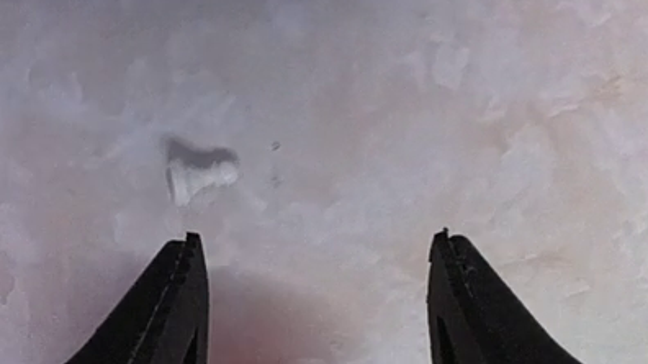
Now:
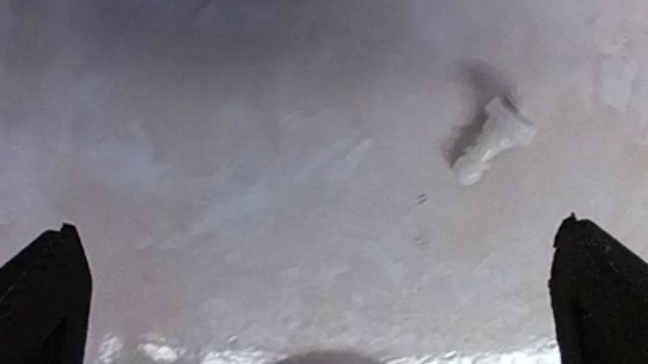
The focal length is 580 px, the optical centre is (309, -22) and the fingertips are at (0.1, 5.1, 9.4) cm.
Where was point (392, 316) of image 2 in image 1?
[256, 245]
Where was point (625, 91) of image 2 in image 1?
[458, 74]
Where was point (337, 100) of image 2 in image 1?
[211, 64]
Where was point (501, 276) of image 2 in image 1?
[350, 222]
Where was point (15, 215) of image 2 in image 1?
out of view
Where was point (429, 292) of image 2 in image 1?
[286, 227]
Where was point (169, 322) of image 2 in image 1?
[87, 230]
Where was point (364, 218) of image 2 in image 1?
[230, 157]
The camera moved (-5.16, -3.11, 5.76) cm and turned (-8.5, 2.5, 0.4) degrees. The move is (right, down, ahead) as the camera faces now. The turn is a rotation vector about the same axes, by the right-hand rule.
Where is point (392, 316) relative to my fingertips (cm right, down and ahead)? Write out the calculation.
Match in image 1: (256, 245)
Lens distortion: too large to triangulate
Depth ≈ 14.7 cm
Right of the camera ≈ 2.4 cm
Down from the camera ≈ 9.8 cm
Offset = (right, down, depth) − fingertips = (2.4, 9.8, 14.7) − (0.1, 5.1, 9.4) = (2.3, 4.7, 5.3) cm
If I closed now, would that point be between the fingertips? no
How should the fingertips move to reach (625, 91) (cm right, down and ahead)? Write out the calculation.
Match in image 1: (458, 74)
Lens distortion: too large to triangulate
Depth ≈ 16.0 cm
Right of the camera ≈ 9.9 cm
Down from the camera ≈ 3.5 cm
Offset = (right, down, depth) − fingertips = (9.9, 3.5, 16.0) − (0.1, 5.1, 9.4) = (9.8, -1.6, 6.6) cm
If I closed now, would that point be between the fingertips? no
